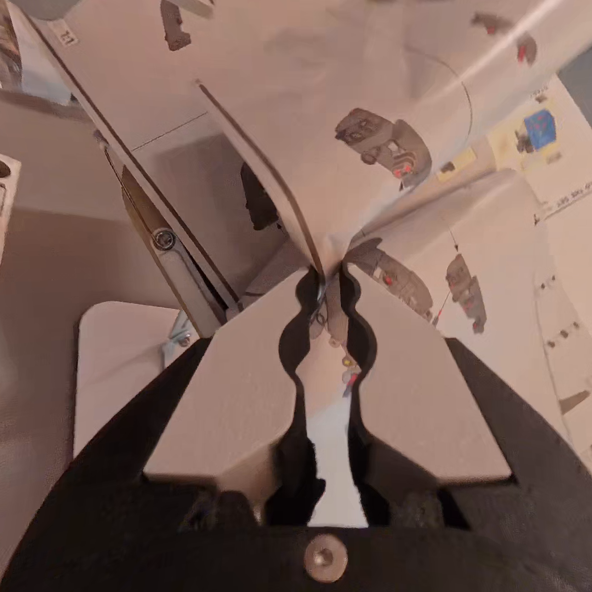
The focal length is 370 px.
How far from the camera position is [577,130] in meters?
0.249

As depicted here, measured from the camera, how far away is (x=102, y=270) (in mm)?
376

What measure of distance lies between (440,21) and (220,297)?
0.542 ft

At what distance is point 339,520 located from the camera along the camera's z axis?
0.182m

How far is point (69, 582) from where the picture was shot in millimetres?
52

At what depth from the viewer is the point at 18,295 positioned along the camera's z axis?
12.62 inches

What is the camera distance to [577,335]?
0.225 metres

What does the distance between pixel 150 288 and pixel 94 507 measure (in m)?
0.360

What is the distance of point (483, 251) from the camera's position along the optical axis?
19.9cm

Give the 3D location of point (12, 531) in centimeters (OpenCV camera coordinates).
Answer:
(-17.9, 15.2, 25.4)

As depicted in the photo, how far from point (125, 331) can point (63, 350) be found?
5.0 centimetres

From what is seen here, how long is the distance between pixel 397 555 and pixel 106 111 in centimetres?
25.7

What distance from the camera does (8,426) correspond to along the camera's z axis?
10.92 inches

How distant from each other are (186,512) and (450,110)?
15.9 cm

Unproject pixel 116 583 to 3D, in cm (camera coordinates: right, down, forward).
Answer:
(-2.2, 3.6, 4.9)

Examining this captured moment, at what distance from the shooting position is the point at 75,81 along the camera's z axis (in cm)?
23.4

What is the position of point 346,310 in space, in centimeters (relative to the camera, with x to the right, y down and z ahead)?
(1.9, 0.5, 12.8)
